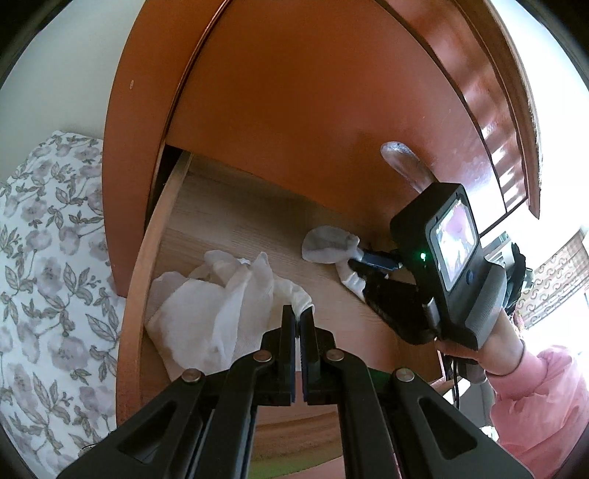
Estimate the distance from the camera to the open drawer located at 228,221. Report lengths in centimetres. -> 24.3 cm
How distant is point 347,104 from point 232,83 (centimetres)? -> 6.8 cm
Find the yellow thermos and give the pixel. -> Can't see any yellow thermos
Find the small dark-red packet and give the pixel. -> Not in view
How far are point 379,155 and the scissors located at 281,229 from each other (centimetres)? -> No scissors visible
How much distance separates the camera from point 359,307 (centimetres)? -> 28.9 cm
